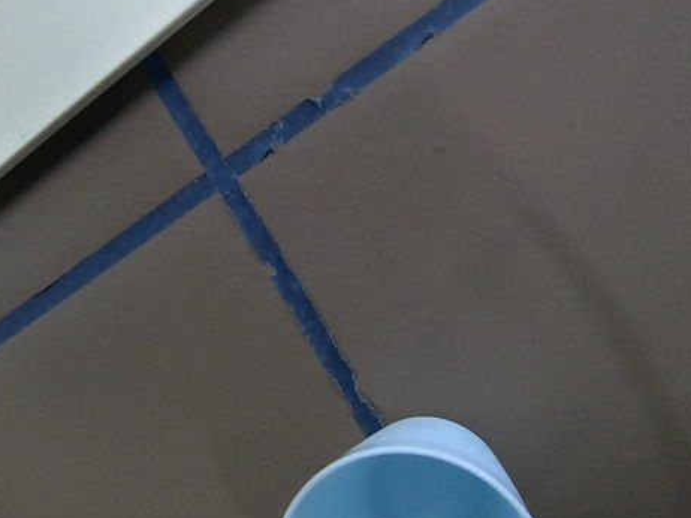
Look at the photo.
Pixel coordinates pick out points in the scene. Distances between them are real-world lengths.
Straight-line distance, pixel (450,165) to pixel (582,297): 6.7 cm.
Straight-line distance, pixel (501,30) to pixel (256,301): 13.9 cm.
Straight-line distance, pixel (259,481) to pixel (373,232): 11.1 cm.
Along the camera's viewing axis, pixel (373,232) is 26.9 cm out.
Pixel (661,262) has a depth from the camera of 24.9 cm.
